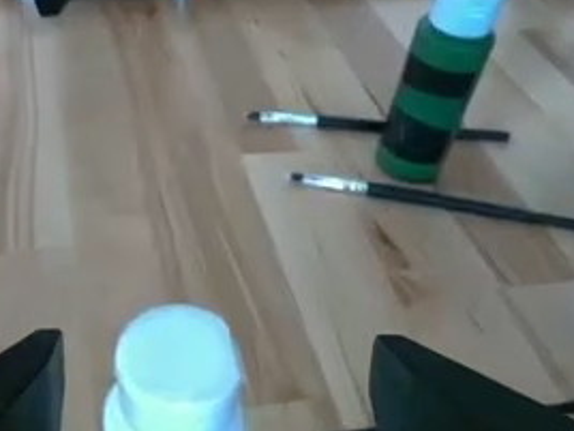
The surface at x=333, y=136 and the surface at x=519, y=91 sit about 131 mm from each other.
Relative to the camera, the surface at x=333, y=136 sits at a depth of 383 mm.
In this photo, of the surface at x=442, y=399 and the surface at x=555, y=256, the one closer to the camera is the surface at x=442, y=399.
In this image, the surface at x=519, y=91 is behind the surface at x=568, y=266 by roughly 110 mm.
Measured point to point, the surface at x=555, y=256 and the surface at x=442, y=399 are 273 mm apart.
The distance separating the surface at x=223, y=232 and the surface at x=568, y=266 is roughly 154 mm.
